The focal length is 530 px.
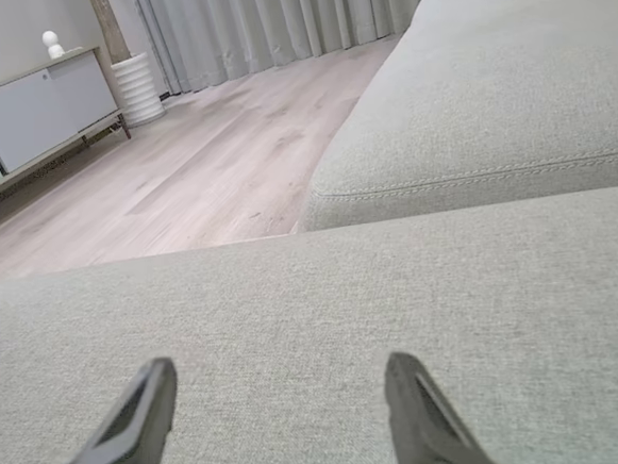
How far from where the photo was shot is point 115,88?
287.9 centimetres

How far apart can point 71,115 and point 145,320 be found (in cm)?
254.0

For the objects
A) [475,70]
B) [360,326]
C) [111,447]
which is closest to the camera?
[111,447]

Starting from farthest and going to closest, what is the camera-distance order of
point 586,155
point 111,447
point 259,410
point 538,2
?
point 538,2 → point 586,155 → point 259,410 → point 111,447

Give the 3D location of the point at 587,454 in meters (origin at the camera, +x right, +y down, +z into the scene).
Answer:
(0.080, 0.064, 0.146)

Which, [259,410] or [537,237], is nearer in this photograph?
[259,410]

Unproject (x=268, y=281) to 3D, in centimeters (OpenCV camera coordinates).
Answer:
(-2.3, 2.8, 30.1)

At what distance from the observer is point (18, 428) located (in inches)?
8.87

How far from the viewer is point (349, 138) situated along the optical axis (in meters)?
0.613

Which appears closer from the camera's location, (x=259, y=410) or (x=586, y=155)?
(x=259, y=410)

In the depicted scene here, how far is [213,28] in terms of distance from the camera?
142.78 inches

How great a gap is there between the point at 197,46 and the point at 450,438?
388.5 cm

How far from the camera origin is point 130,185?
208.6 centimetres

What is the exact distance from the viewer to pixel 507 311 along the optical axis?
0.708ft

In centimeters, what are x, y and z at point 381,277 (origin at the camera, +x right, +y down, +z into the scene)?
(3.7, 2.3, 27.0)

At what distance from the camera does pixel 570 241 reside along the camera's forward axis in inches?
10.23

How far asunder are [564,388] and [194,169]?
1934mm

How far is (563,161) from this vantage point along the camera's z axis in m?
0.461

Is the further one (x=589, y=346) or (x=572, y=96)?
(x=572, y=96)

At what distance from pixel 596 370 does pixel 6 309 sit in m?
0.387

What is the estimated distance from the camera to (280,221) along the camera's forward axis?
1362 mm

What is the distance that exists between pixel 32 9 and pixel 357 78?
1732mm

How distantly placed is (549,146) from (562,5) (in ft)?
1.465
